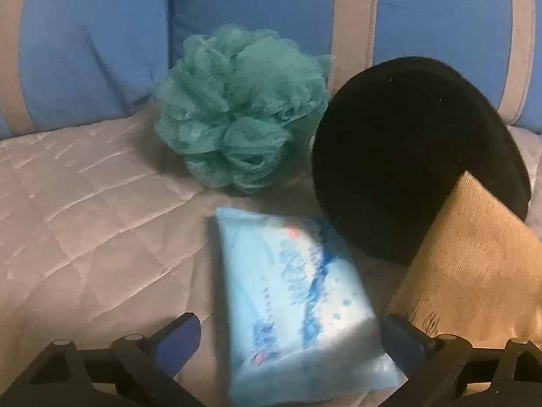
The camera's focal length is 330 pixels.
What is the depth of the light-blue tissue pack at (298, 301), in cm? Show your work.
Actual span ~ 7.2 cm
Endpoints: (223, 310), (367, 294)
Apparent span = sqrt((367 - 223)**2 + (310 - 294)**2) = 145 px
Distance = focal length * actual span / apparent span = 330 * 7.2 / 145 = 16.4 cm
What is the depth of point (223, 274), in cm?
18.3
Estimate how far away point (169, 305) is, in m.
0.165
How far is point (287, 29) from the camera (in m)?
0.272
